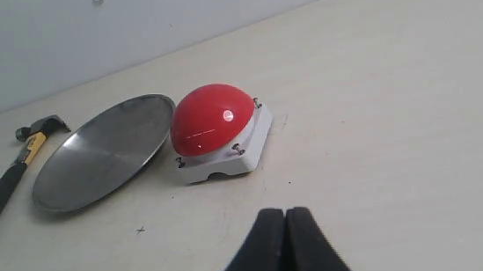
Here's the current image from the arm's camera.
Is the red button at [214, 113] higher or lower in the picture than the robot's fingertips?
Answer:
The red button at [214, 113] is higher in the picture.
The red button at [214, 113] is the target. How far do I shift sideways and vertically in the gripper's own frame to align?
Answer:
Move the gripper 0.061 metres left and 0.064 metres down.
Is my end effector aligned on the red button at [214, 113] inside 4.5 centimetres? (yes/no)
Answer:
no
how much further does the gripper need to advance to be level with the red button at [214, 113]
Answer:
0.285 metres or so.
